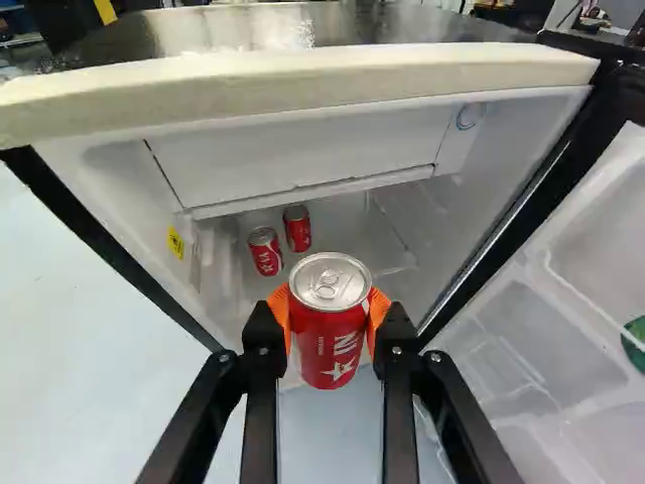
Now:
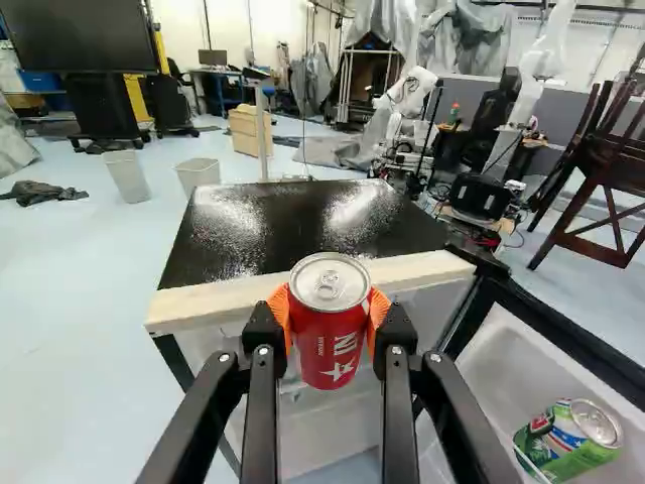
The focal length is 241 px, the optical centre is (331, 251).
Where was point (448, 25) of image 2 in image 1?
out of view
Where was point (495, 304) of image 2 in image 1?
[628, 124]
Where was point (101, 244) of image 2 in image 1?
hidden
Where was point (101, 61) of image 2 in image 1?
out of view
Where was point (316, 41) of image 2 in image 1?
out of view
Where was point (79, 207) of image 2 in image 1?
hidden
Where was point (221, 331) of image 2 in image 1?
[141, 160]
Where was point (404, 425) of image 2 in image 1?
on the gripper
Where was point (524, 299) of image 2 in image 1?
out of view
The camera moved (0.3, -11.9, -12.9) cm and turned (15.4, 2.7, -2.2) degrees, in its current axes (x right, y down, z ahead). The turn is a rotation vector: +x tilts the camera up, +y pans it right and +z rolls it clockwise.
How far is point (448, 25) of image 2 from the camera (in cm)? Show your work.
In image 1: out of view, so can't triangulate
Depth by eye: about 282.1 cm
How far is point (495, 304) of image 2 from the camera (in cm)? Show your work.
In image 1: (628, 124)
Lens distortion: too large to triangulate
Depth by eye: about 35.4 cm
